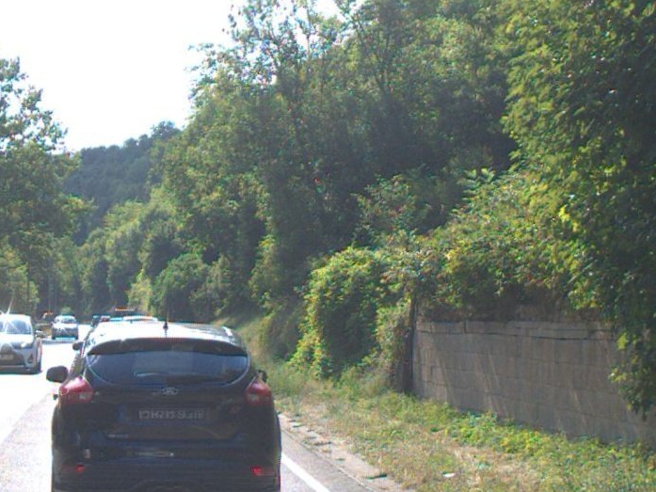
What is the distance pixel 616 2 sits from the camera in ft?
46.0

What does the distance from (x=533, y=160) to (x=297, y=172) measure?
36.0 metres

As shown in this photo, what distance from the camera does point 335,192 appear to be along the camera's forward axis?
49.7 meters

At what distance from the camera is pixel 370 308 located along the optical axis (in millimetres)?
31196

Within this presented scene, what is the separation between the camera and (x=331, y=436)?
19.7 m

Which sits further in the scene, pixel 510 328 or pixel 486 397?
pixel 486 397

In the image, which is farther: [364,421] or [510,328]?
[364,421]

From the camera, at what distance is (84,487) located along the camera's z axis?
426 inches

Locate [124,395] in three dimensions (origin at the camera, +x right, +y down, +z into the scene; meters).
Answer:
(-1.48, 1.04, 10.96)

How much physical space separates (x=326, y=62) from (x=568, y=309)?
117ft

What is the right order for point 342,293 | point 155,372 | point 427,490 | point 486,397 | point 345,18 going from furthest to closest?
1. point 345,18
2. point 342,293
3. point 486,397
4. point 427,490
5. point 155,372

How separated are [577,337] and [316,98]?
3336 cm

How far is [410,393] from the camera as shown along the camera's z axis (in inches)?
1045

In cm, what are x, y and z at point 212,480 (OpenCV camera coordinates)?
(-83, 161, 1088)

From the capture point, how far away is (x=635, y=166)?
12.8 metres

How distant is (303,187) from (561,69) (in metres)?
38.4

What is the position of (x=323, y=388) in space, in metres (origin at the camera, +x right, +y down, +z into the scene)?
(-0.09, 2.55, 28.56)

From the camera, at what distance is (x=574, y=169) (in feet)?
44.7

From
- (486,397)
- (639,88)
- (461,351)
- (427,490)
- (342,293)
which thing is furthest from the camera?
(342,293)

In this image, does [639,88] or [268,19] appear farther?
[268,19]

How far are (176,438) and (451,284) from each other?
1265cm

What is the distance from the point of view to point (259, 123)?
4994 centimetres

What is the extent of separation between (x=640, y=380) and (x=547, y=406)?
5288 millimetres
